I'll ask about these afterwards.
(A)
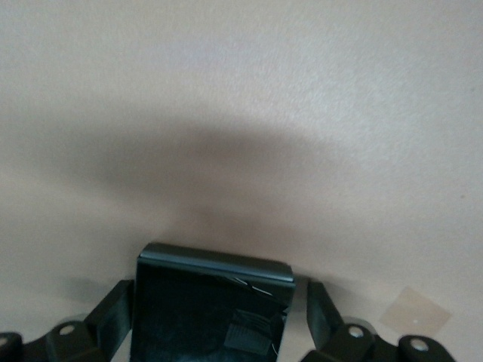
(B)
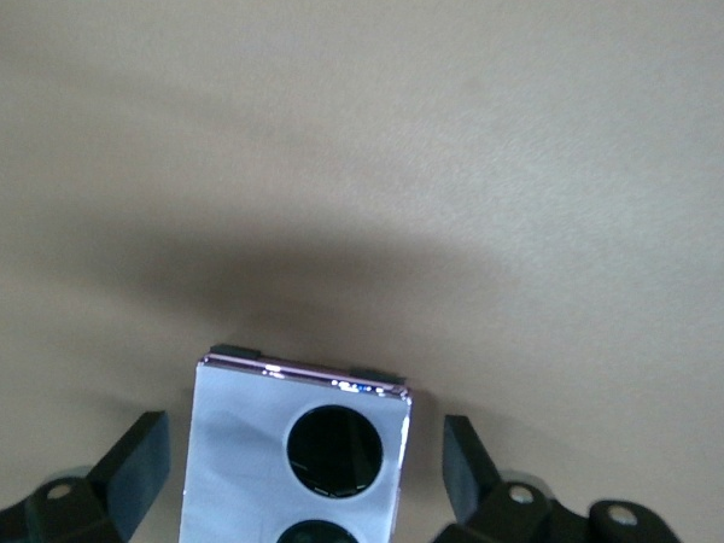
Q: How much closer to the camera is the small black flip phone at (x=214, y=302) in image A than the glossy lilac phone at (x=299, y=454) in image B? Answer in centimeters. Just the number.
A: 2.2
